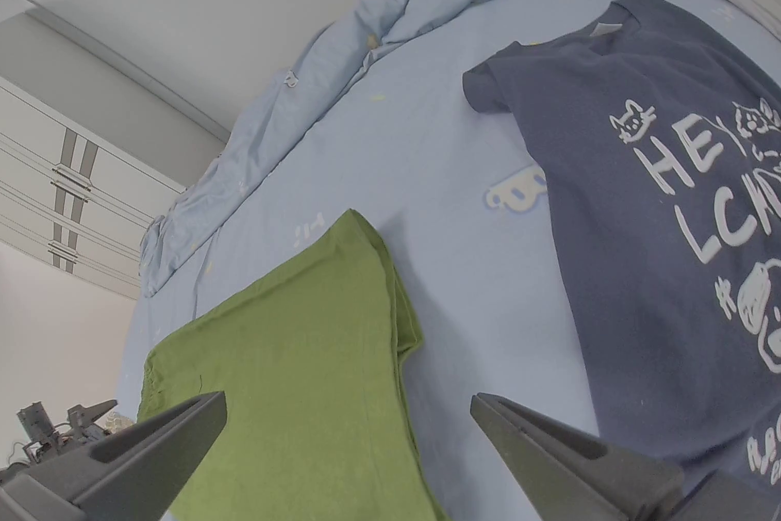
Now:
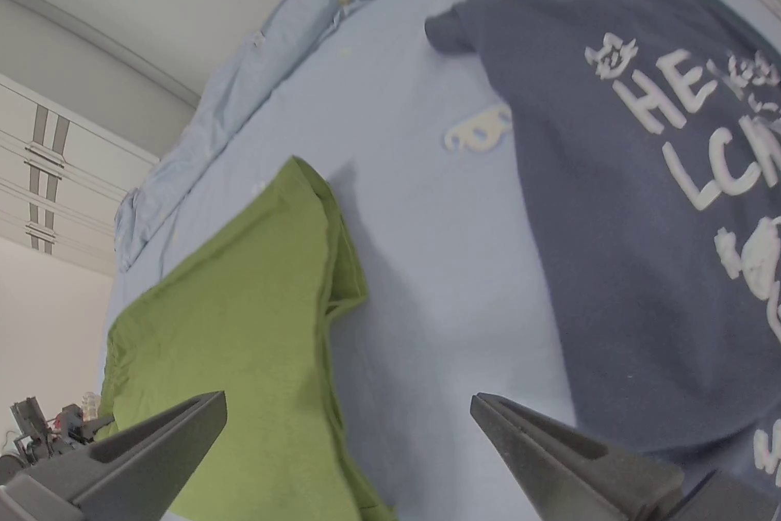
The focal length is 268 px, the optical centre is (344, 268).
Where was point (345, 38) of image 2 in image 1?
[376, 84]
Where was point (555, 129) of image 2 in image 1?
[584, 196]
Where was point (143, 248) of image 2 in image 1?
[171, 276]
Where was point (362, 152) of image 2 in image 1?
[408, 205]
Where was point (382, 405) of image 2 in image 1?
[439, 434]
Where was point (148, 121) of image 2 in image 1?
[175, 151]
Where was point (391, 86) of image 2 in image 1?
[430, 140]
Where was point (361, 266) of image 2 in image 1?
[415, 312]
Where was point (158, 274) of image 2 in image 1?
[192, 304]
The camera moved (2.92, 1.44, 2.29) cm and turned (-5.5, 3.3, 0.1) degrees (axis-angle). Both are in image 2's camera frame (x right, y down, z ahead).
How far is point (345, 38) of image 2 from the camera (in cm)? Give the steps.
Same point in image 1: (376, 84)
Lens distortion: too large to triangulate
Depth ≈ 32.4 cm
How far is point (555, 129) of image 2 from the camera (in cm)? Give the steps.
Same point in image 1: (584, 196)
Lens distortion: too large to triangulate
Depth ≈ 10.2 cm
